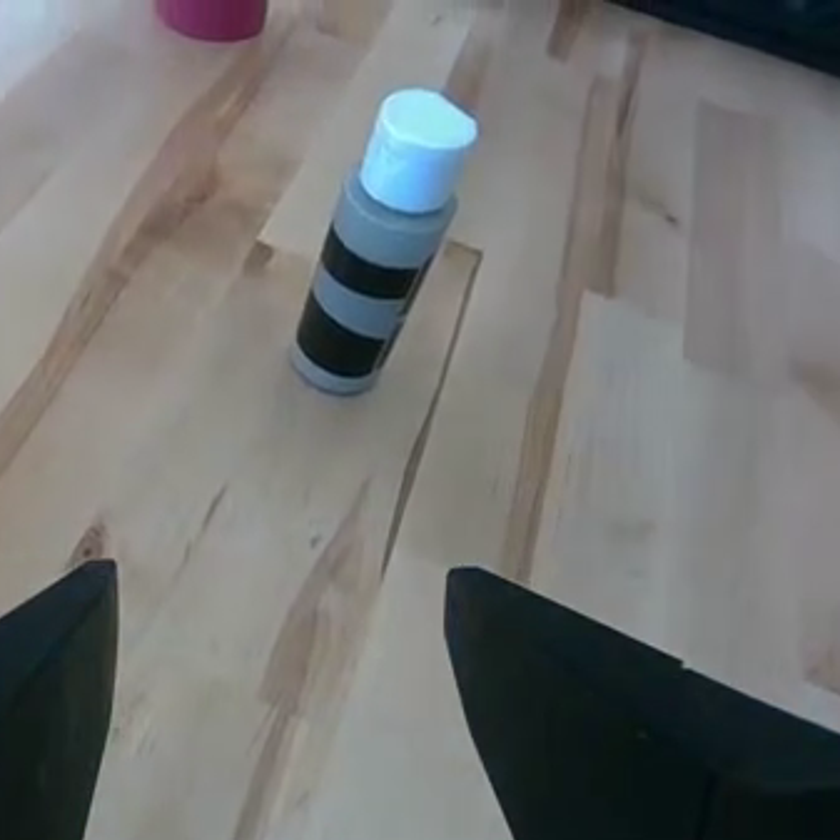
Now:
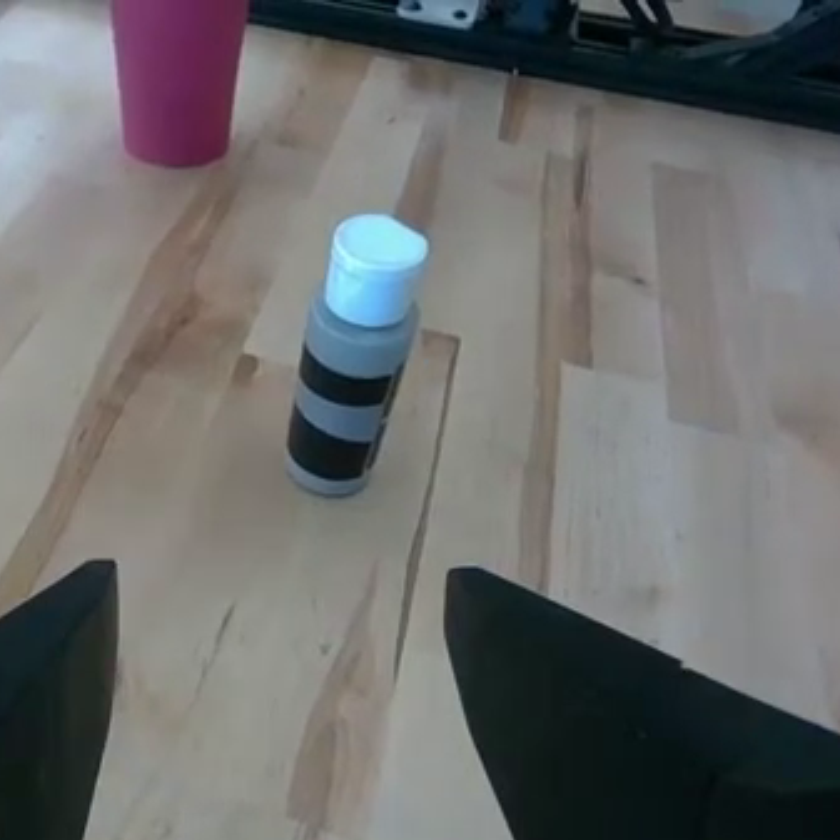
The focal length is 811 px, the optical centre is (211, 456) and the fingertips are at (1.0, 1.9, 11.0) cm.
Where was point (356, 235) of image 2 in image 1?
[404, 109]
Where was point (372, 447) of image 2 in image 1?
[385, 345]
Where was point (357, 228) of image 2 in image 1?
[407, 101]
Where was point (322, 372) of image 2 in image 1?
[347, 257]
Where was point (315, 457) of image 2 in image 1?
[324, 350]
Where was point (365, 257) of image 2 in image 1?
[411, 133]
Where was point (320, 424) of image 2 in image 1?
[335, 315]
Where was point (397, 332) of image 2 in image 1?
[432, 222]
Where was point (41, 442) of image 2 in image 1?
[42, 301]
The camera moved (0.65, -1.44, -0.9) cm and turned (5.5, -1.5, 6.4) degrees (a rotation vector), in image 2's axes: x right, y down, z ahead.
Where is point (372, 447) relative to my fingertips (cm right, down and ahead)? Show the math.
Same point in image 1: (385, 345)
Lens distortion: small
Without the rotation = (385, 345) rotated by (-5.5, 1.5, -6.4) degrees = (396, 403)
Disparity in y = 403 - 447 = -44 px
Pixels from centre = 403 - 456 = -53 px
Depth = (focal length * move down - pixels from centre * move ahead) / disparity = (811 * (-1.44) - (-53) * (-0.9)) / (-44) = (-1167.84 - 47.7) / (-44) = -1215.54 / (-44) = 27.6 cm
Right of the camera = (x - centre x) * depth / focal length = (372 - 211) * 27.6 / 811 = 5.5 cm
Down from the camera = (y - centre y) * depth / focal length = (447 - 456) * 27.6 / 811 = -0.3 cm
From the fingertips = (right, down, depth) - fingertips = (5.5, -0.3, 27.6) - (1.0, 1.9, 11.0) = (4.5, -2.2, 16.6) cm
Would the fingertips close on that exact spot? no
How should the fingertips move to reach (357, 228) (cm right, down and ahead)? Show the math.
Same point in image 1: (407, 101)
Lens distortion: small
Without the rotation = (407, 101) rotated by (-5.5, 1.5, -6.4) degrees = (386, 169)
Disparity in y = 169 - 228 = -59 px
Pixels from centre = 169 - 456 = -287 px
Depth = (focal length * move down - pixels from centre * move ahead) / disparity = (811 * (-1.44) - (-287) * (-0.9)) / (-59) = (-1167.84 - 258.3) / (-59) = -1426.14 / (-59) = 24.2 cm
Right of the camera = (x - centre x) * depth / focal length = (357 - 211) * 24.2 / 811 = 4.4 cm
Down from the camera = (y - centre y) * depth / focal length = (228 - 456) * 24.2 / 811 = -6.8 cm
From the fingertips = (right, down, depth) - fingertips = (4.4, -6.8, 24.2) - (1.0, 1.9, 11.0) = (3.4, -8.7, 13.2) cm
Would the fingertips close on that exact spot? no
